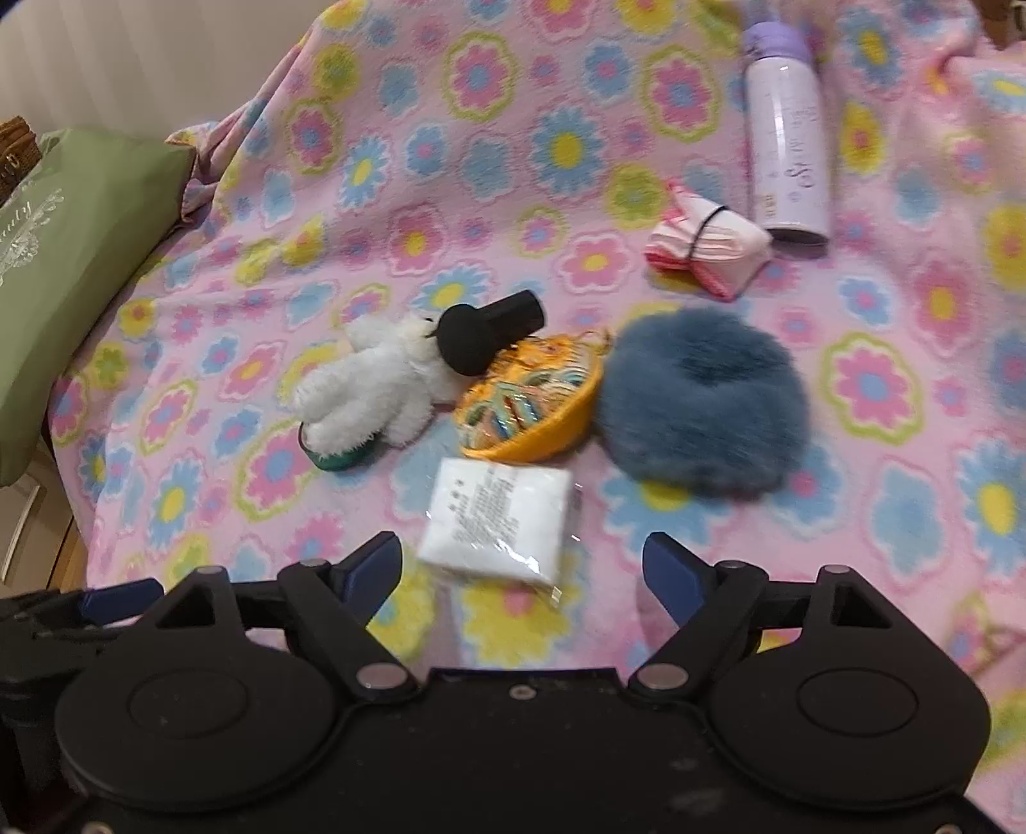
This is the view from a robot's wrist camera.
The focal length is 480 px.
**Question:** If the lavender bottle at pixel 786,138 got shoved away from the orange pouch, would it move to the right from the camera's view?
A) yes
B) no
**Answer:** A

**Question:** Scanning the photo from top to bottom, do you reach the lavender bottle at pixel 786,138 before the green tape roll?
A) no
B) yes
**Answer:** B

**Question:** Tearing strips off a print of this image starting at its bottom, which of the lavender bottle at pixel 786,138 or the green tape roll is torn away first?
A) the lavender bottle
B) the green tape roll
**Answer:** B

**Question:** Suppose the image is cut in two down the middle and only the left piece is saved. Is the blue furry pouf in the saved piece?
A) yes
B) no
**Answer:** B

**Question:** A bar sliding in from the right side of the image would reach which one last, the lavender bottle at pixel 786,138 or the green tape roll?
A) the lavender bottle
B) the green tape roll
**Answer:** B

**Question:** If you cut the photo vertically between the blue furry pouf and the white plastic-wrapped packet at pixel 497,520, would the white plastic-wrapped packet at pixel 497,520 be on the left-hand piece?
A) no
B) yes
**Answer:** B

